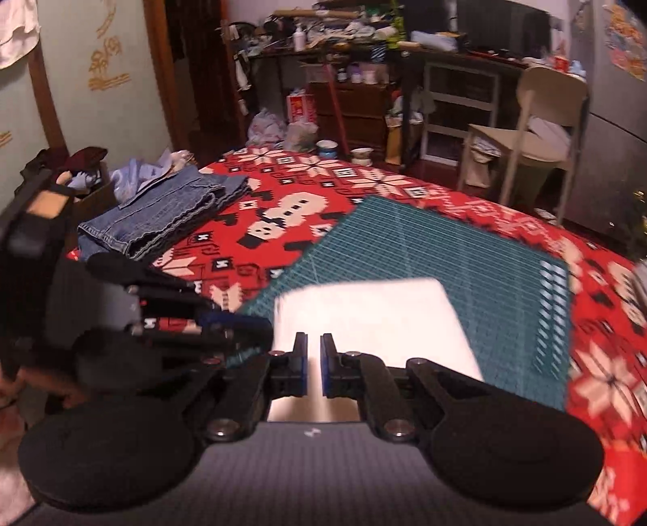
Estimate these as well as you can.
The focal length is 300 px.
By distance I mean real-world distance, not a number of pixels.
Straight-line distance, pixel (305,149) to pixel (372,25): 99 centimeters.
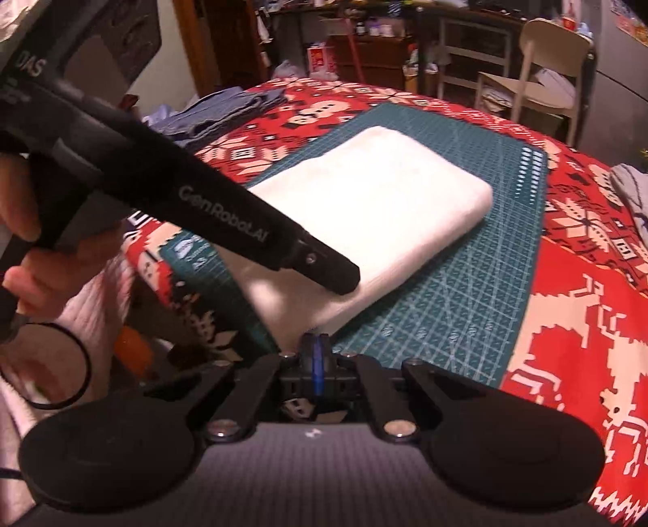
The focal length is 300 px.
Straight-line distance, pixel (306,243) to pixel (414,186): 14 centimeters.
